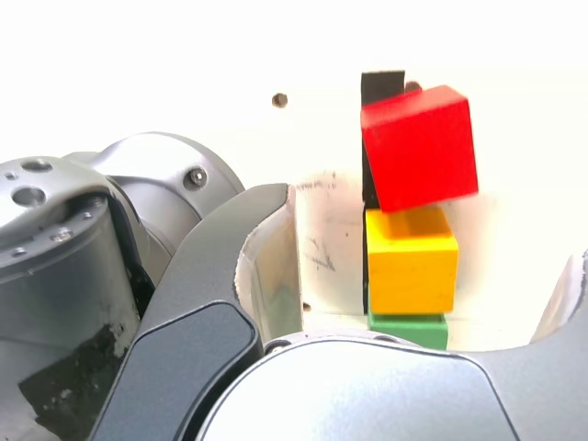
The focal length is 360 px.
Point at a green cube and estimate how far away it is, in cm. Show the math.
Pixel: (427, 331)
Endpoints: (370, 329), (448, 332)
Span in pixels = sqrt((448 - 370)^2 + (332 - 329)^2) = 78 px
True span: about 3.9 cm
Distance = focal length * true span / span in pixels = 360 * 3.9 / 78 = 18.0 cm
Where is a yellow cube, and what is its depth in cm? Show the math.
Pixel: (413, 250)
Endpoints: (368, 263), (456, 259)
Span in pixels = sqrt((456 - 368)^2 + (263 - 259)^2) = 88 px
True span: about 4.0 cm
Distance = focal length * true span / span in pixels = 360 * 4.0 / 88 = 16.4 cm
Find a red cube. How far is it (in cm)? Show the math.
Pixel: (417, 132)
Endpoints: (368, 159), (472, 136)
Span in pixels = sqrt((472 - 368)^2 + (159 - 136)^2) = 107 px
True span: about 4.0 cm
Distance = focal length * true span / span in pixels = 360 * 4.0 / 107 = 13.5 cm
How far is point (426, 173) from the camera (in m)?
0.14
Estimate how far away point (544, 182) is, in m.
0.18
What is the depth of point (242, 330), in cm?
6.8
